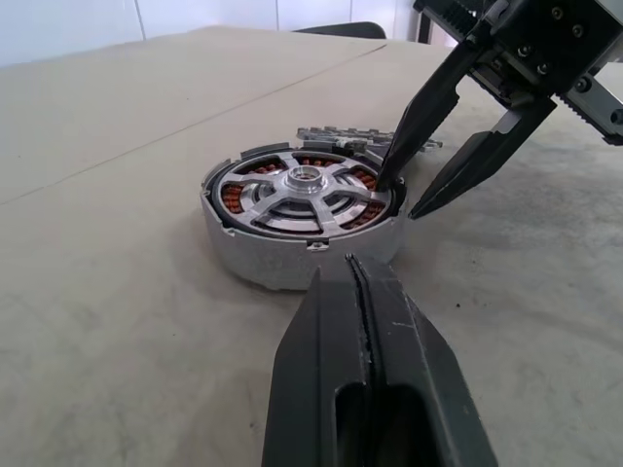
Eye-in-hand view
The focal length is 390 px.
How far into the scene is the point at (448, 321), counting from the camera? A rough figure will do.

About 14 cm.

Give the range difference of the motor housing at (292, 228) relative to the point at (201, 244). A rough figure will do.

-4 cm, approximately.

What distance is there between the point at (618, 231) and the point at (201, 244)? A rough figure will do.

About 20 cm, straight-line.

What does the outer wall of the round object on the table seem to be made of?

Silvery metal

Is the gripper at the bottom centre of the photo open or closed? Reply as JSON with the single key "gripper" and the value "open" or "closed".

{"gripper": "closed"}

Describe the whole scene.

A round, silvery motor-like part with a spoked top and copper-coloured windings sits on a beige surface. A black gripper points at it from the bottom of the view, and another black two-fingered gripper reaches in from the upper right. A flat metallic piece lies behind the round part, with pale panels in the background.

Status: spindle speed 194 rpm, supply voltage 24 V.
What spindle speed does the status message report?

194 rpm

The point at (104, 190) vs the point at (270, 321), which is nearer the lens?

Going with the point at (270, 321).

